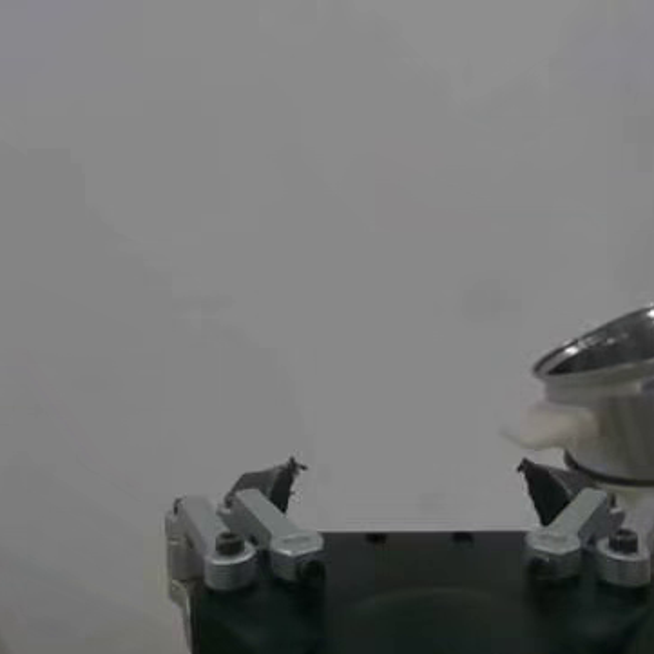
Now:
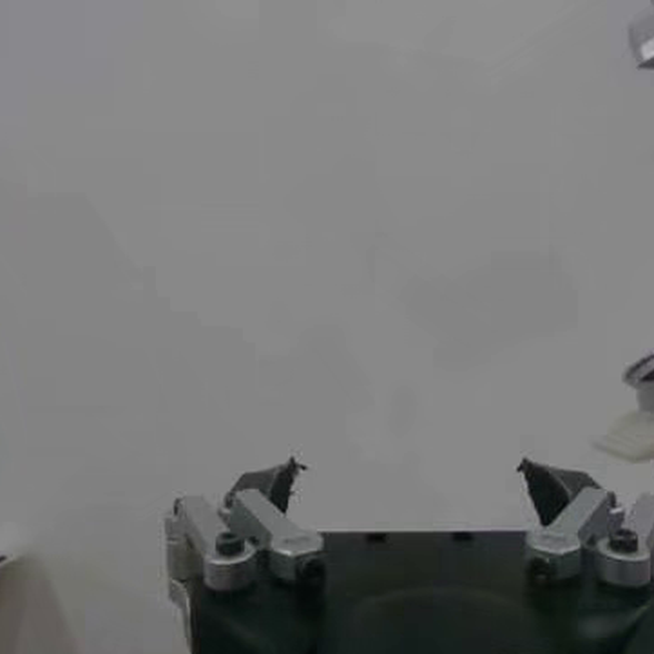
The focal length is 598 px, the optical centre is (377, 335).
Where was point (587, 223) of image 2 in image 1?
[517, 215]
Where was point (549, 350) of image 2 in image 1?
[479, 338]
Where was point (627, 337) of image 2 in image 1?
[553, 326]
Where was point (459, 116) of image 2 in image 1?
[393, 105]
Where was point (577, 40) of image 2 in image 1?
[509, 34]
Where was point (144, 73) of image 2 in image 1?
[68, 48]
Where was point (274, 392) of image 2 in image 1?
[206, 378]
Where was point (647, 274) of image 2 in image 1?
[572, 265]
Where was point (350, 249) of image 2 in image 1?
[283, 235]
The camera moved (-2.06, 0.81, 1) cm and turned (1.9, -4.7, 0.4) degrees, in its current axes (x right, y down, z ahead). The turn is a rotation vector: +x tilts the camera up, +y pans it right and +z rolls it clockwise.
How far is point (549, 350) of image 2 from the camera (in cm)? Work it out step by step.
In image 1: (479, 338)
Lens distortion: small
With the camera's turn undone = (479, 338) rotated by (-1.9, 4.7, -0.4) degrees = (530, 357)
Disparity in x = 530 - 549 = -19 px
Pixels from centre = 530 - 377 = 153 px
Depth = (focal length * move right - pixels from centre * move ahead) / disparity = (598 * (-2.06) - 153 * 1) / (-19) = (-1231.88 - 153) / (-19) = -1384.88 / (-19) = 72.9 cm
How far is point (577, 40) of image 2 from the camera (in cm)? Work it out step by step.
In image 1: (509, 34)
Lens distortion: small
With the camera's turn undone = (509, 34) rotated by (-1.9, 4.7, -0.4) degrees = (557, 51)
Disparity in x = 557 - 577 = -20 px
Pixels from centre = 557 - 377 = 180 px
Depth = (focal length * move right - pixels from centre * move ahead) / disparity = (598 * (-2.06) - 180 * 1) / (-20) = (-1231.88 - 180) / (-20) = -1411.88 / (-20) = 70.6 cm
